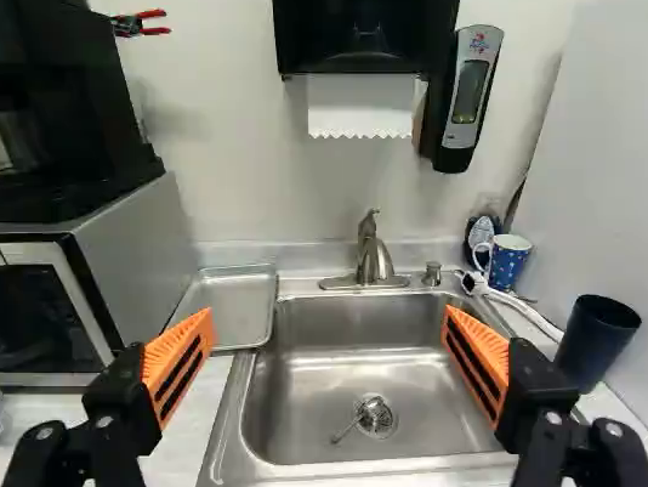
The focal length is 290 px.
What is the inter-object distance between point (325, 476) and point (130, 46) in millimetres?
905

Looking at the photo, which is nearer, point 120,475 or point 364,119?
point 120,475

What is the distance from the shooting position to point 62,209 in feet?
1.394

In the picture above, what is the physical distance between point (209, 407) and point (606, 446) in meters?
0.558

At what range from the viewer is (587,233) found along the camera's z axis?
1.888ft

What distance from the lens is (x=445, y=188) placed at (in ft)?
2.704

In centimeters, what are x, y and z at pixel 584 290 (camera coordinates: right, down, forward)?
(53.5, 9.8, 58.1)

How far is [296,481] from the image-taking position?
40.7cm

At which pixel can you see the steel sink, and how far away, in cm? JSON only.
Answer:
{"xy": [302, 412], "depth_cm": 71.0}

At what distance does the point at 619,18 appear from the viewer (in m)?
0.496

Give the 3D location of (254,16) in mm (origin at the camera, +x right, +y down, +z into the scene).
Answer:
(-148, -481, 614)

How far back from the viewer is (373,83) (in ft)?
1.743

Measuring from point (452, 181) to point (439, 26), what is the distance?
433 mm

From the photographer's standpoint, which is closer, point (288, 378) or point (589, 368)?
point (589, 368)

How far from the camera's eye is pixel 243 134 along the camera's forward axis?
0.724m

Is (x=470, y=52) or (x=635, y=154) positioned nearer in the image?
(x=635, y=154)

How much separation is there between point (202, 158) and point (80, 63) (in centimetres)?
31.9

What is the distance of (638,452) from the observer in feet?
0.287
